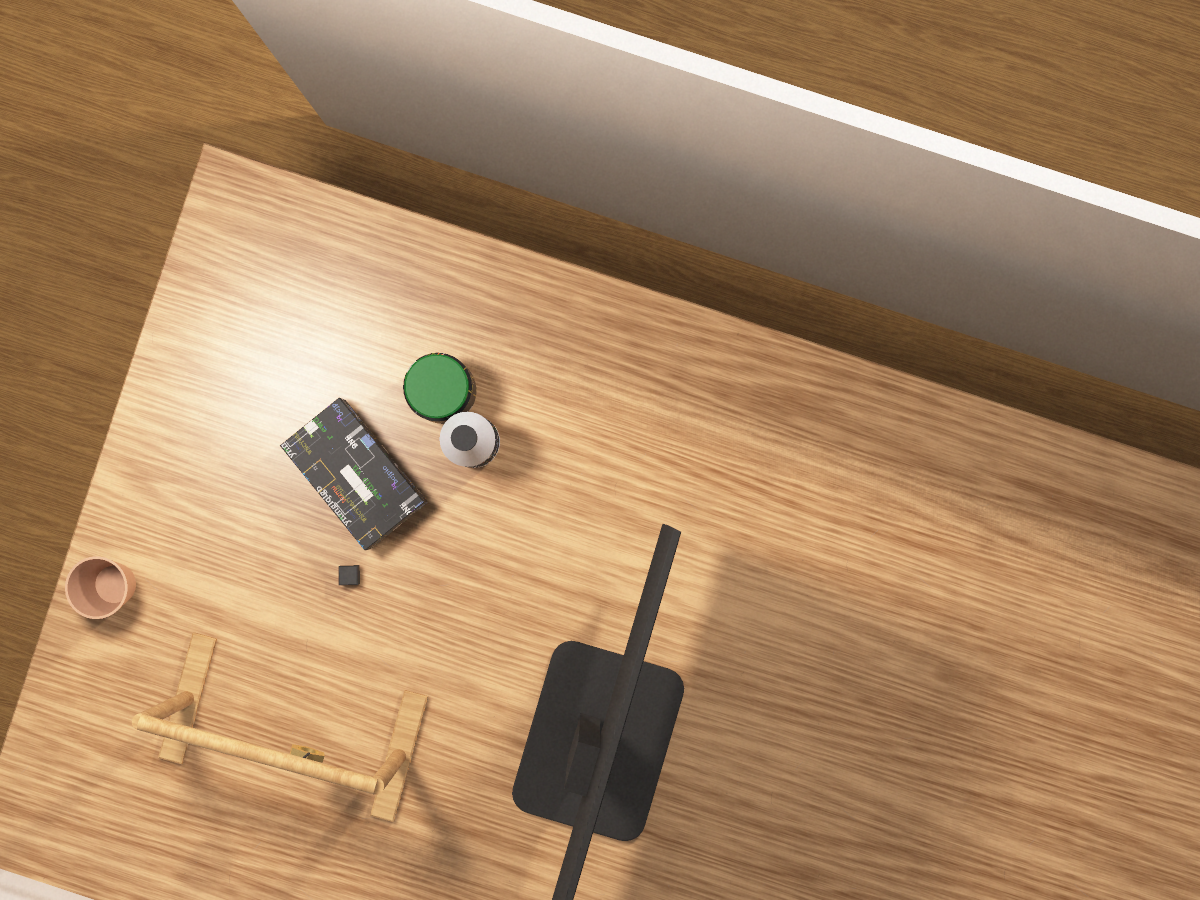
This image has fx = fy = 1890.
Estimate the real-world distance between the point at (54,559) and the point at (1052,176). No need to be exact. Write numbers in words. -> one hundred eighty-five centimetres
depth of the cup at pixel (99,587)
No need to be exact. Write numbers in words. -> two hundred thirty-five centimetres
In this picture, how far from the camera is the jar at pixel (439,387)? No need to be exact. Write numbers in words. -> two hundred twenty-five centimetres
What distance separates the monitor at pixel (586,705) from the camera? No need to be exact. Write numbers in words. -> two hundred thirty-four centimetres
closer one? the point at (1052,176) / the cube at pixel (349,574) -> the point at (1052,176)
Depth reading at the point at (89,210)? No need to be exact. Write numbers in words. -> three hundred eleven centimetres
What's the distance from my viewpoint to the point at (46,574)? No need to be exact. Write numbers in words. -> three hundred nine centimetres
